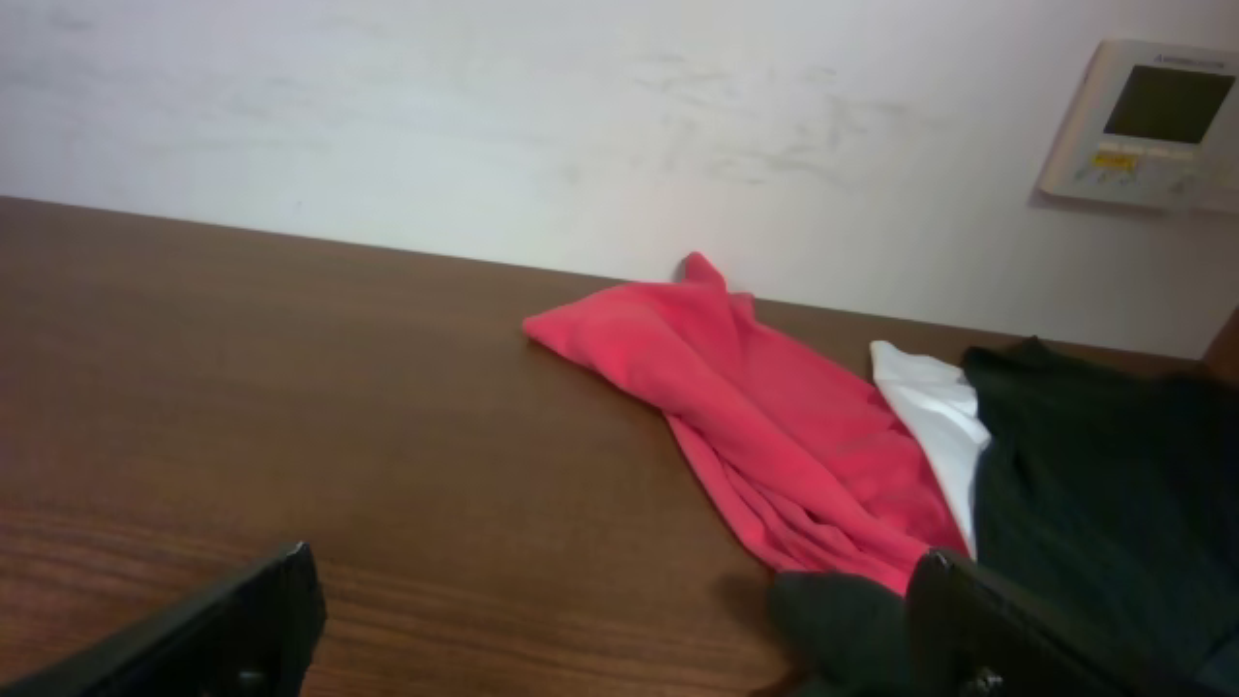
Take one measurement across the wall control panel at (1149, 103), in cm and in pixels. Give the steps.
Actual size ≈ 13.3 cm
Endpoints: (1137, 203), (1157, 44)
Size in pixels = sqrt((1157 - 1137)^2 + (203 - 44)^2) = 160 px
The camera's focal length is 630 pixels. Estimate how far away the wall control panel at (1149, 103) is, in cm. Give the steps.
Depth = focal length * actual size / size in pixels = 630 * 13.3 / 160 = 52.4 cm
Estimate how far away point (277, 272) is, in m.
0.569
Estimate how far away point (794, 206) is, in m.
0.599
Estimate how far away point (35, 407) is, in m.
0.375
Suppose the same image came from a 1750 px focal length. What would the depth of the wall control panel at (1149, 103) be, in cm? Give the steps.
Depth = focal length * actual size / size in pixels = 1750 * 13.3 / 160 = 145.5 cm
